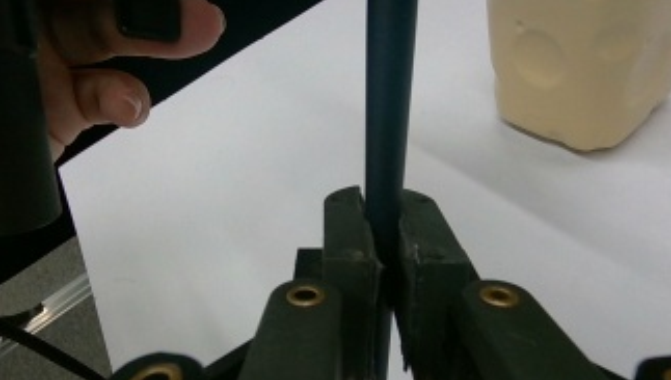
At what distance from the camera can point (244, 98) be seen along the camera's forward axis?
429 mm

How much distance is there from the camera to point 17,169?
0.489 ft

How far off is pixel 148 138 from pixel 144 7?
1.035 ft

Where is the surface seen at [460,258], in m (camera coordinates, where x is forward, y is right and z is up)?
(0.075, 0.021, -0.011)

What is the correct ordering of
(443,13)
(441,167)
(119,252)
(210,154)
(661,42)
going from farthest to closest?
(443,13) > (210,154) > (119,252) > (441,167) > (661,42)

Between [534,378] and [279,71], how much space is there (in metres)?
0.421

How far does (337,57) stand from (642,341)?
1.092ft

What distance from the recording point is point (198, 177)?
369 mm

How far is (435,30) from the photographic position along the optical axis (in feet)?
1.336

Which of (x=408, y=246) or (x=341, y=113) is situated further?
(x=341, y=113)

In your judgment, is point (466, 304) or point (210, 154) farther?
point (210, 154)

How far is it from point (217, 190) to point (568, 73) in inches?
9.81

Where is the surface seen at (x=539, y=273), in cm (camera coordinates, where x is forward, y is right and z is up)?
(22.4, 10.1, -4.2)

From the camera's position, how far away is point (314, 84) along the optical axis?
1.344 ft

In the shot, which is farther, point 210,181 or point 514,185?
point 210,181

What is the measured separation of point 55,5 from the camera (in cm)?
16.0

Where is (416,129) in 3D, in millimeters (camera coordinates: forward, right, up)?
(325, 58, 43)

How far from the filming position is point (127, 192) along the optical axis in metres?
0.385

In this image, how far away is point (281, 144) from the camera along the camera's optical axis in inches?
14.29

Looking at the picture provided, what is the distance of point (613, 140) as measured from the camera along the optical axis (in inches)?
9.79

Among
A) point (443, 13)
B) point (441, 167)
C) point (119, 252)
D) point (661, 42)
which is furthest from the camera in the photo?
point (443, 13)

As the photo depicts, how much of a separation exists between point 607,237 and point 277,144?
0.238m

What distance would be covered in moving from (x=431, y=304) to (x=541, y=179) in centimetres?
21.3
